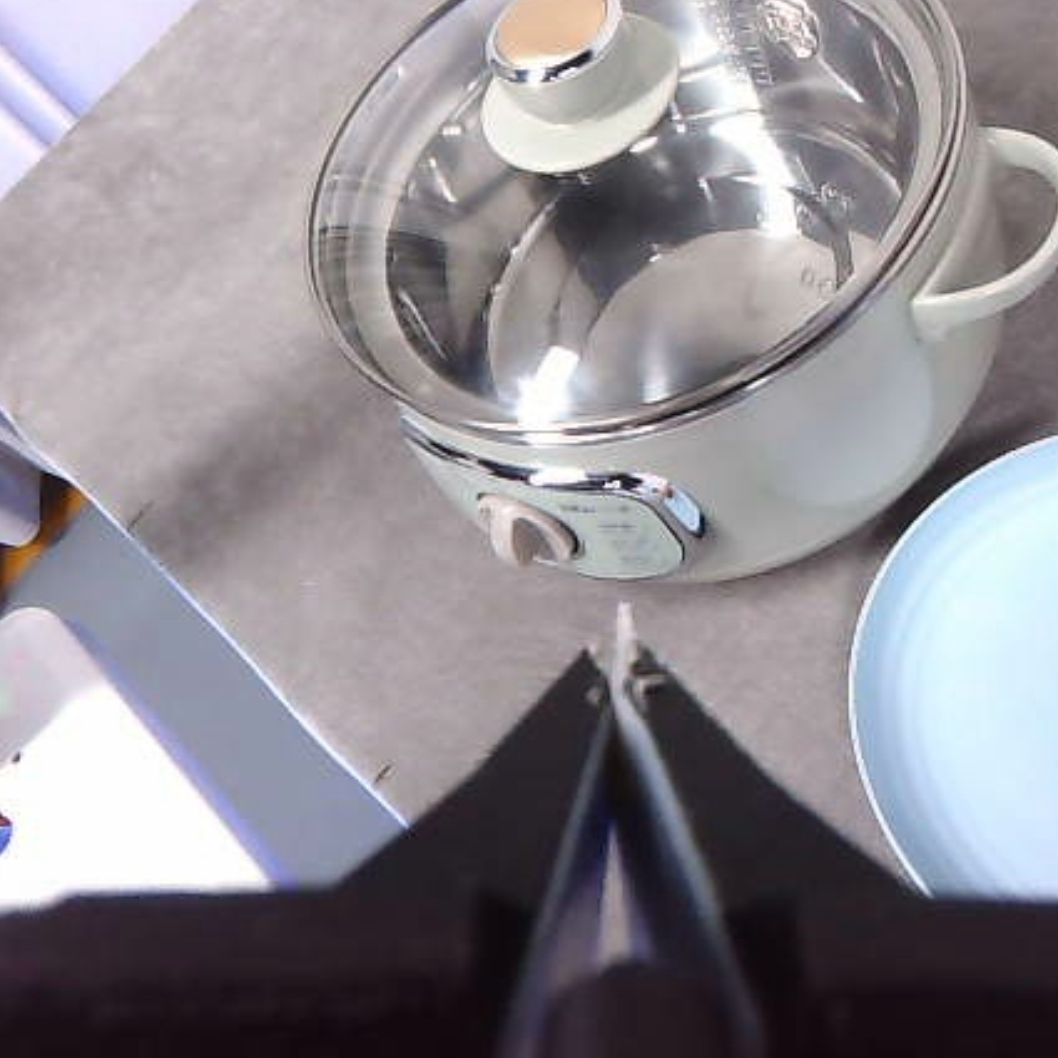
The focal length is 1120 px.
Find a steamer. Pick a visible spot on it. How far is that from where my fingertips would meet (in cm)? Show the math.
Where the fingertips would meet: at (616, 673), depth: about 13.4 cm
Steamer: at (872, 402), depth: about 36.6 cm
Forward = object depth - fingertip depth = 36.6 - 13.4 = 23.2 cm
Right of the fingertips: about 8.3 cm
Down from the fingertips: about -4.4 cm
Straight-line distance = sqrt(forward^2 + right^2 + down^2) = sqrt(23.2^2 + 8.3^2 + (-4.4)^2) = 25.0 cm
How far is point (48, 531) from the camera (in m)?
1.612
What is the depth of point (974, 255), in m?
0.359
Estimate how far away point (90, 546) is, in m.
1.575
